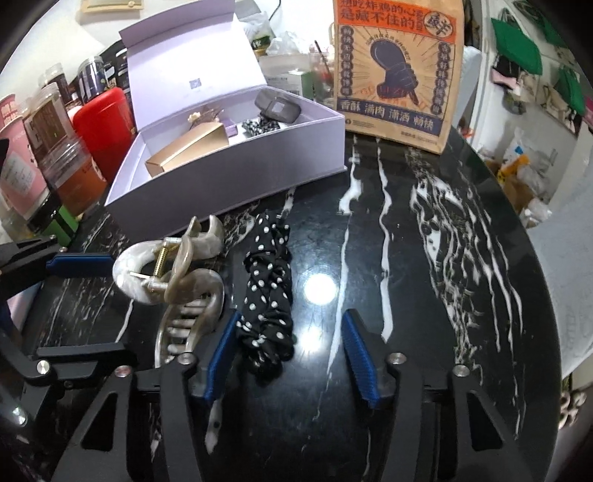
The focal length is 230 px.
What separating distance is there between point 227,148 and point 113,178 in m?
0.274

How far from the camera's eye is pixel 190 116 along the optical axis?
0.267 meters

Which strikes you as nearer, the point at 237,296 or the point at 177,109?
the point at 237,296

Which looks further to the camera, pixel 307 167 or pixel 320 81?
pixel 320 81

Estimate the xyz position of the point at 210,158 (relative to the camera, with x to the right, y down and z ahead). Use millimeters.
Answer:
(-62, -72, 155)

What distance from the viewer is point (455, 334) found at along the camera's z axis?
10.9 cm

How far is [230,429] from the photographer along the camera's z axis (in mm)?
93

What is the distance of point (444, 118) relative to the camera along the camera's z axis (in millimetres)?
192

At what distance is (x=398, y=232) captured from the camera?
0.530 feet

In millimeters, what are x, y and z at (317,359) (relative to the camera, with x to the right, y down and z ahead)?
(13, 58, 115)

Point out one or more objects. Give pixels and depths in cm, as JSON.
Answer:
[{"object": "black polka-dot scrunchie", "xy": [267, 297], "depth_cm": 11.8}, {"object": "printed paper bag", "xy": [397, 71], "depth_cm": 17.9}]

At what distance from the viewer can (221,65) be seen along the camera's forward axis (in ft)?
0.887

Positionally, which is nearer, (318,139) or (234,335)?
(234,335)

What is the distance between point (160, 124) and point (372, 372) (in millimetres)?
393

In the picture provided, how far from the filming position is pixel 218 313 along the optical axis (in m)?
0.128

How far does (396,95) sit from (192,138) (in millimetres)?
247

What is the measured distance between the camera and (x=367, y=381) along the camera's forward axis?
0.230 feet
